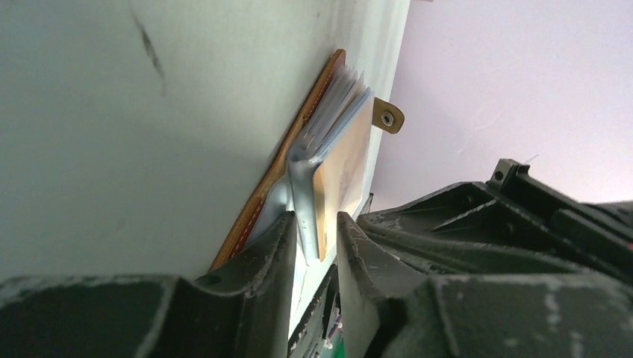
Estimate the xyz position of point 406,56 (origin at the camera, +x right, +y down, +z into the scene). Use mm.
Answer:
(182, -256, 660)

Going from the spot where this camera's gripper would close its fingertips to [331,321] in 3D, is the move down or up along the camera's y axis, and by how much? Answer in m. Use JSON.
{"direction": "down", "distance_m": 0.152}

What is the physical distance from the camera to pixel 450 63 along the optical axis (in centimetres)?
64.1

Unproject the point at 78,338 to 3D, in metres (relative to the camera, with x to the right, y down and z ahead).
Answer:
(-0.023, 0.015, 0.030)

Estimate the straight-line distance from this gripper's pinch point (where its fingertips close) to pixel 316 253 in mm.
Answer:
37

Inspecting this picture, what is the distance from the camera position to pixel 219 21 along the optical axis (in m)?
0.07

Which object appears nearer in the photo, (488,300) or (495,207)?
(488,300)

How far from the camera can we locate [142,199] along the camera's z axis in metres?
0.06

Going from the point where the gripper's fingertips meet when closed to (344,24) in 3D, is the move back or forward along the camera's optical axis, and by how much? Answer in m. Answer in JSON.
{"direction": "forward", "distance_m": 0.029}

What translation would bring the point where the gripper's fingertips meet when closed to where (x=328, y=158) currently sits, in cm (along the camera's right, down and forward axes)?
(0.6, -2.7, -1.9)

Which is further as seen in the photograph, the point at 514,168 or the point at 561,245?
the point at 514,168

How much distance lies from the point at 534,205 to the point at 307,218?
13.3 cm

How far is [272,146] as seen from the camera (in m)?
0.12

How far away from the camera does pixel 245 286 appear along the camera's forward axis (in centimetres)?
6.7

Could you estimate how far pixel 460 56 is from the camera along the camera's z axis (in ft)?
2.08

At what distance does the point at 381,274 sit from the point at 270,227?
0.06 m

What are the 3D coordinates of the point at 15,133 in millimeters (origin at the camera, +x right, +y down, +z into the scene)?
(-38, -6, 40)

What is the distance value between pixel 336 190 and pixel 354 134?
1.11 inches

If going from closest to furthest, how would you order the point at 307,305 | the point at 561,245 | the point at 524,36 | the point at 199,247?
the point at 199,247
the point at 561,245
the point at 307,305
the point at 524,36

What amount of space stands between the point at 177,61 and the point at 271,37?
0.140 feet

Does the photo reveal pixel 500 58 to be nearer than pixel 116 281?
No

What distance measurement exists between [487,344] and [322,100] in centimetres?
12.5

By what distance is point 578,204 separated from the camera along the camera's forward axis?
0.17 metres

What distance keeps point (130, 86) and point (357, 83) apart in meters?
0.12

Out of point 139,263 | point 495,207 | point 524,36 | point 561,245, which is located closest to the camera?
point 139,263

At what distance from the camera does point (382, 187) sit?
0.73 meters

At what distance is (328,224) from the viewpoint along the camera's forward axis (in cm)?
16.9
